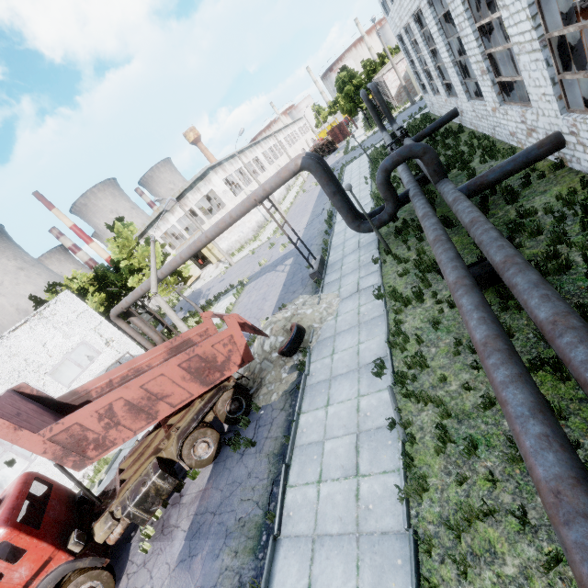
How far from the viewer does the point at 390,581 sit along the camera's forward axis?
15.4ft

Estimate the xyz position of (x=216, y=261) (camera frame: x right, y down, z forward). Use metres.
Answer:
(-11.22, -4.71, 42.50)

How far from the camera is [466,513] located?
15.2 feet

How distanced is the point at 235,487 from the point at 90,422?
4.31 meters

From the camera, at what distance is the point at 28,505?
29.2 feet

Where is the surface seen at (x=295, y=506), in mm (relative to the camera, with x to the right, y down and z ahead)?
(31, 4846, 6699)

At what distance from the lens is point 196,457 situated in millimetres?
9453

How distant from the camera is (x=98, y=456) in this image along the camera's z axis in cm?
788

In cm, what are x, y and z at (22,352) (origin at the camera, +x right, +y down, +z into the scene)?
(-1408, 302, 1524)

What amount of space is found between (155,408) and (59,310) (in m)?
13.4

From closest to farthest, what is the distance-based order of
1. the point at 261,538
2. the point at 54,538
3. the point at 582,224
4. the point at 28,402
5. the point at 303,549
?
the point at 303,549 < the point at 261,538 < the point at 582,224 < the point at 54,538 < the point at 28,402

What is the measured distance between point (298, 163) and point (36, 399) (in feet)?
41.2

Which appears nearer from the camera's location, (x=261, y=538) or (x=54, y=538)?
(x=261, y=538)

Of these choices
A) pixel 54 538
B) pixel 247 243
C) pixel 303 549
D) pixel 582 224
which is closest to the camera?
pixel 303 549

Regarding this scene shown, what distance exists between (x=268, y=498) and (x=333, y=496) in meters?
1.90

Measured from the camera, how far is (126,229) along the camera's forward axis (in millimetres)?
21594

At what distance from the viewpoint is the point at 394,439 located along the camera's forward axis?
6.38 m

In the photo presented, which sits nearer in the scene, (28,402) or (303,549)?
(303,549)

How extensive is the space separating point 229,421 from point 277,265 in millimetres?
14268

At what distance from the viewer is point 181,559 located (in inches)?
302

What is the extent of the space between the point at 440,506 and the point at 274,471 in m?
4.29

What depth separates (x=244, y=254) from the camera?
34188mm
